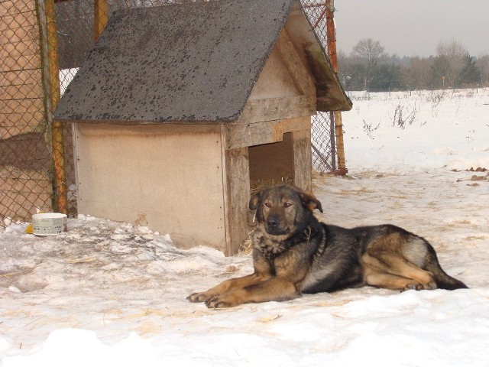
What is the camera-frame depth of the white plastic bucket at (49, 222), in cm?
660.5
